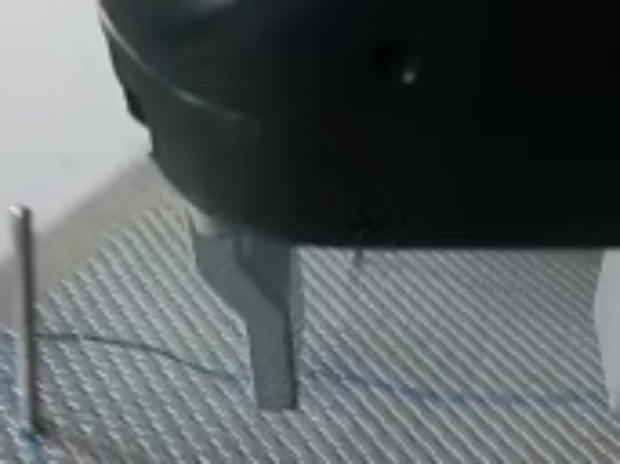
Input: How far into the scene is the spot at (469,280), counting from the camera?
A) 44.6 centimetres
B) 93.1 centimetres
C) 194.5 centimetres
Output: B
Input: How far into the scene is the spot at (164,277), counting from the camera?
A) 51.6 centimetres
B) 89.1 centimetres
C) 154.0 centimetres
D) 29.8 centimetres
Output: B
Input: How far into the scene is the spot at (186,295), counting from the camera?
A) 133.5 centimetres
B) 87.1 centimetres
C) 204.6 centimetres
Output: B
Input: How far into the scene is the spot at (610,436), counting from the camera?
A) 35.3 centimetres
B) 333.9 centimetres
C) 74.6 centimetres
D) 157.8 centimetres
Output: C
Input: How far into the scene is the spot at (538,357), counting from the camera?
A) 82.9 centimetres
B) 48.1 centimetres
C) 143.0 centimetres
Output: A
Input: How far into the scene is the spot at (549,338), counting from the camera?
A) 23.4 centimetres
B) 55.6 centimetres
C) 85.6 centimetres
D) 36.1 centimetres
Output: C
